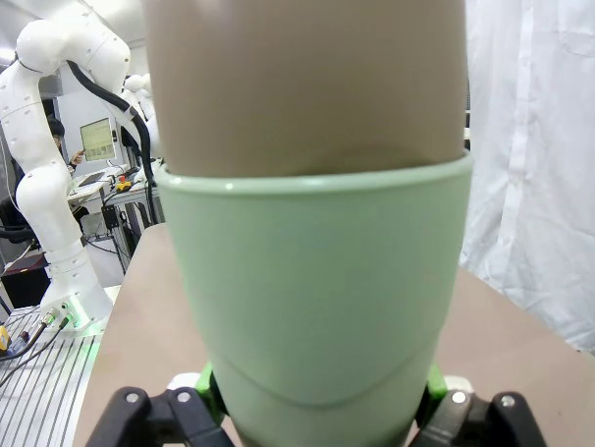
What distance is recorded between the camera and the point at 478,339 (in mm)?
388

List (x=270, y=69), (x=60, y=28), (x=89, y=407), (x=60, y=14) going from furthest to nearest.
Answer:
(x=60, y=14) > (x=60, y=28) > (x=89, y=407) > (x=270, y=69)

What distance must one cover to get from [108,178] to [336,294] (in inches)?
112.64

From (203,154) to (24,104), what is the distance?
0.81m

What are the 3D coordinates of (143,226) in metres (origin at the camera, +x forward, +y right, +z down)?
(2.527, -1.171, 0.020)

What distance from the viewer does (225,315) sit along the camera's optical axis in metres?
0.07

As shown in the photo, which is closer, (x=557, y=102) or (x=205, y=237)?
(x=205, y=237)

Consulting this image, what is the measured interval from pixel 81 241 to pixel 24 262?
182.0cm

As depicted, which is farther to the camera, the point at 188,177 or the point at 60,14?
the point at 60,14

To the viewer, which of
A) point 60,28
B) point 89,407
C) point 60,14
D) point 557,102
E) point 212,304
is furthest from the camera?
point 60,14

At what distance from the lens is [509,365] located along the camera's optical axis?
333mm

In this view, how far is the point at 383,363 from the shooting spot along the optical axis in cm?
7.5

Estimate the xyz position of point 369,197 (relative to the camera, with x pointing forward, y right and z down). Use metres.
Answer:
(0.057, 0.012, -0.004)

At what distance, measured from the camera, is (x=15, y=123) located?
570mm

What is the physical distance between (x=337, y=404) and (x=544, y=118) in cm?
57.5

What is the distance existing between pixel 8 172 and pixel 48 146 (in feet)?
11.57

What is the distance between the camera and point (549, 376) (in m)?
0.30

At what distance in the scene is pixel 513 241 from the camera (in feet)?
1.81

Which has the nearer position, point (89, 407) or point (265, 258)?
point (265, 258)

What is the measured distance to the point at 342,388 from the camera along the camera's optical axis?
0.08 meters

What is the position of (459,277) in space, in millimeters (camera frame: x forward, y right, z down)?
(532, 263, 87)

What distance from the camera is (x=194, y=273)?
74 mm

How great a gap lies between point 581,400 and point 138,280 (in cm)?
75.1
